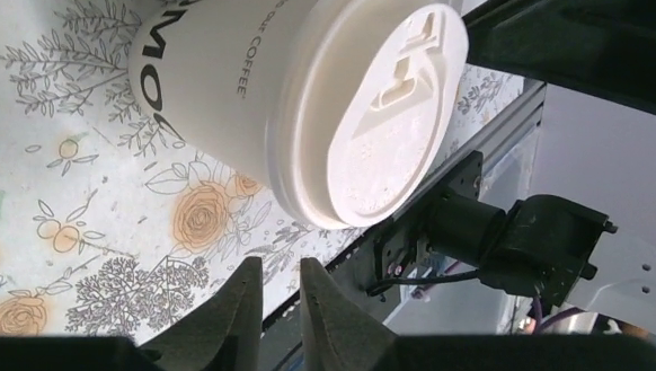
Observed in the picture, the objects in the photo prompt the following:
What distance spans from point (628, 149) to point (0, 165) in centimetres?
73.1

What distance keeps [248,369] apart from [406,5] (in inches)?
4.31

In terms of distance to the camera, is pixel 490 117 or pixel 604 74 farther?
pixel 490 117

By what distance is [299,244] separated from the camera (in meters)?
0.355

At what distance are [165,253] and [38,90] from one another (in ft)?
0.354

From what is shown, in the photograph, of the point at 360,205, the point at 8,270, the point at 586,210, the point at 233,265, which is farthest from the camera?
the point at 586,210

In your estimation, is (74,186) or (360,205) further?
(74,186)

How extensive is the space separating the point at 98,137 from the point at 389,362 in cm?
20.8

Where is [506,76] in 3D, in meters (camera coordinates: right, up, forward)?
(0.204, 0.125, 0.577)

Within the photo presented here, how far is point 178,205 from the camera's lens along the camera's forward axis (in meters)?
0.257

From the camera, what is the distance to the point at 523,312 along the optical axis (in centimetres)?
91.7

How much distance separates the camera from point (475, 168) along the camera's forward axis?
0.562 metres

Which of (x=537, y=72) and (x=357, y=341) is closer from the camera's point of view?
(x=357, y=341)

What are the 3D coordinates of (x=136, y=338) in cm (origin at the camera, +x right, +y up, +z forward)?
(-10.7, -8.6, 26.0)

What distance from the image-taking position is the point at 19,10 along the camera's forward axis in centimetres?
17.3

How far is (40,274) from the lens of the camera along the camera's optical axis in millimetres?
206

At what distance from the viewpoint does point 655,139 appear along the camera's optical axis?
2.150ft

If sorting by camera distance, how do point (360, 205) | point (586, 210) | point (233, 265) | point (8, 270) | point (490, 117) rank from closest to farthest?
point (360, 205)
point (8, 270)
point (233, 265)
point (586, 210)
point (490, 117)

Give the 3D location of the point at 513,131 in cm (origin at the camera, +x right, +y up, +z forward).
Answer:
(23.8, 7.0, 65.0)

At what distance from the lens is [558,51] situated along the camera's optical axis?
178 millimetres

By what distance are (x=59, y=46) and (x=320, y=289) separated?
0.153m

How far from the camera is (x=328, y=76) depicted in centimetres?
13.6

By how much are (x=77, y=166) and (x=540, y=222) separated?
0.369 m
